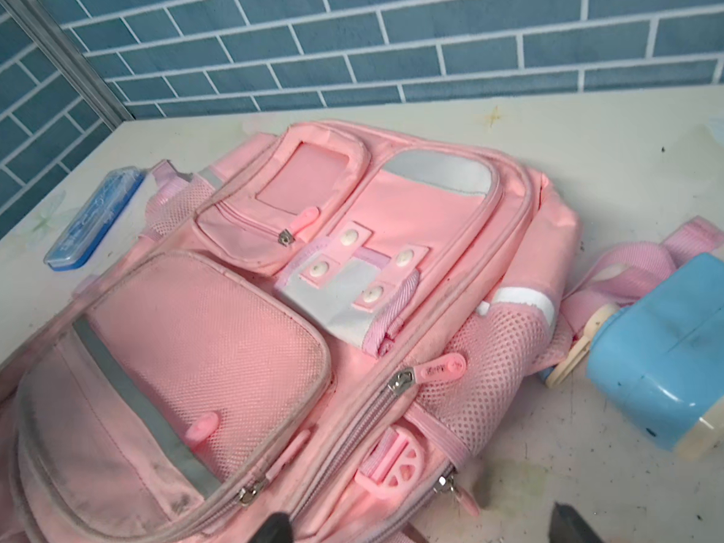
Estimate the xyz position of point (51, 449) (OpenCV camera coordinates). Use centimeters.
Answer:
(-17.5, 9.6, 25.7)

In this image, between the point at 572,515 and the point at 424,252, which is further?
the point at 424,252

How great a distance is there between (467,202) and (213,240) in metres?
0.212

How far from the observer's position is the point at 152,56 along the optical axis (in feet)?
2.292

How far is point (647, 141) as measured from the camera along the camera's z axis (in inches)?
13.34

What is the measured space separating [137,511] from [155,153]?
558mm

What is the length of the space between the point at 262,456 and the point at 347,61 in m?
0.479

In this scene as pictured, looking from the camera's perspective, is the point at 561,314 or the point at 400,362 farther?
the point at 561,314

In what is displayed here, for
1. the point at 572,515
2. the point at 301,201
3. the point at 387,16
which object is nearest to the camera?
the point at 572,515

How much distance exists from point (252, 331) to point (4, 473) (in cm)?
17.1

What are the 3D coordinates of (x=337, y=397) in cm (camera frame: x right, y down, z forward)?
(-1.2, 6.6, 22.8)

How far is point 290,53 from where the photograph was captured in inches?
22.70

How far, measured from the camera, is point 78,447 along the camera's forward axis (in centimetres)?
25.2

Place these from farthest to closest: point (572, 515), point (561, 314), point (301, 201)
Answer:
point (301, 201) > point (561, 314) > point (572, 515)

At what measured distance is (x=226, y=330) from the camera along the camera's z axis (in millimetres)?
280

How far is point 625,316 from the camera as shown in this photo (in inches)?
7.96

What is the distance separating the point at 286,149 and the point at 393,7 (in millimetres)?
206

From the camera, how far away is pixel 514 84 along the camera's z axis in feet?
1.538

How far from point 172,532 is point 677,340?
0.252m

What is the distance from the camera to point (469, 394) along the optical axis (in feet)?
0.647

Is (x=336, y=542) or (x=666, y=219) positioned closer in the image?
(x=336, y=542)

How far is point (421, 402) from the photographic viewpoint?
0.689 feet

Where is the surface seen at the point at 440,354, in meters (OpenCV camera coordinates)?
(0.044, 0.043, 0.221)
